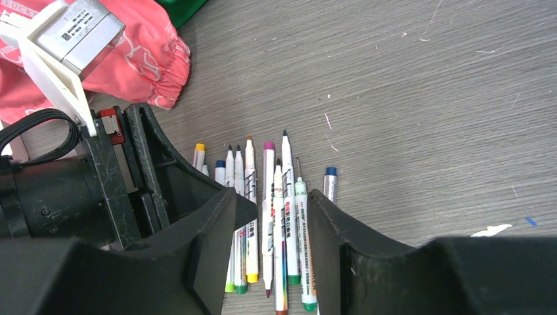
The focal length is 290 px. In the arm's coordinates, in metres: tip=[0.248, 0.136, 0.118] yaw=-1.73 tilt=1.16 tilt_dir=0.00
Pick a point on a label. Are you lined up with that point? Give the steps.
Label: at (72, 32)
Going straight down, the gripper lands at: (312, 211)
Offset right in the image ≈ -0.086 m
Offset up in the image ≈ 0.080 m
Image right, in the arm's axes = (cos(yaw), sin(yaw)) = (cos(-1.73), sin(-1.73)) = (-0.159, -0.987)
Image up, in the arm's axes = (-sin(yaw), cos(yaw)) = (0.987, -0.159)
Move = offset right · image right + offset up · image up = -0.086 · (-0.159, -0.987) + 0.080 · (0.987, -0.159) = (0.093, 0.072) m
Goal = tip + move = (0.248, 0.136) + (0.093, 0.072) = (0.341, 0.208) m
Length of the move = √(0.093² + 0.072²) = 0.118 m
Lined up (within 0.02 m)? 0.118 ≥ 0.02, so no
